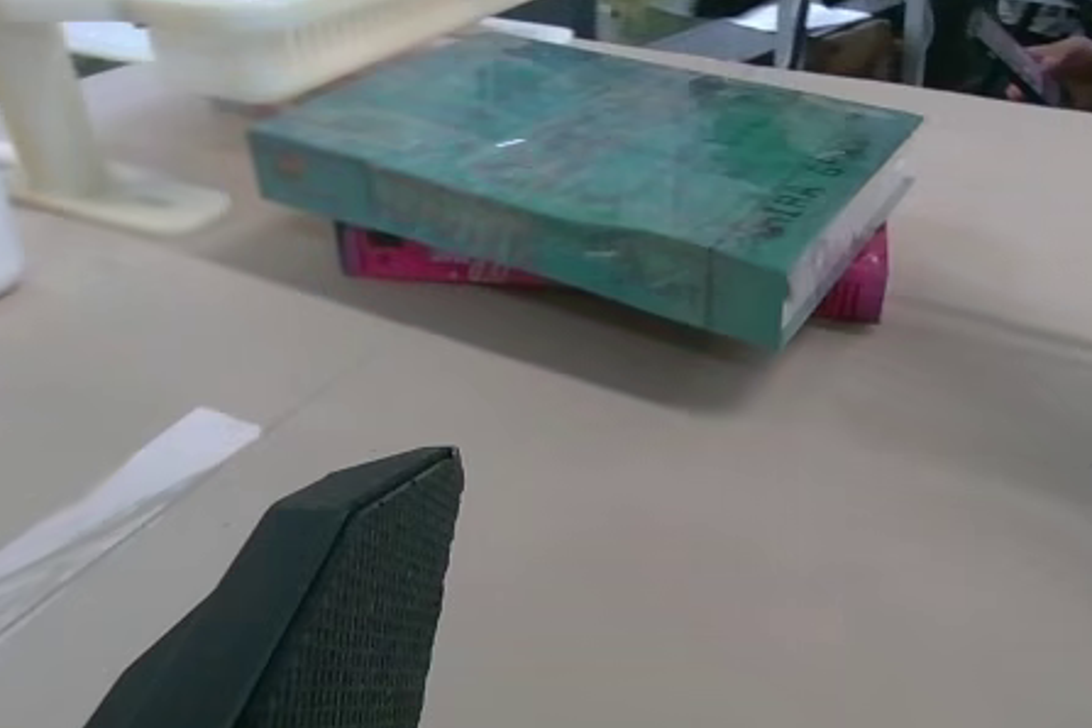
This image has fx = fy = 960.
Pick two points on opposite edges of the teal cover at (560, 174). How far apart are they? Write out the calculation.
True span ≈ 24.3 cm
Edge pixels: (276, 117), (868, 236)
Span in the image = √((868 - 276)² + (236 - 117)²) = 604 px
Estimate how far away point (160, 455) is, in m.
0.294
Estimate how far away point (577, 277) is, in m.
0.342
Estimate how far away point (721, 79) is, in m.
0.447
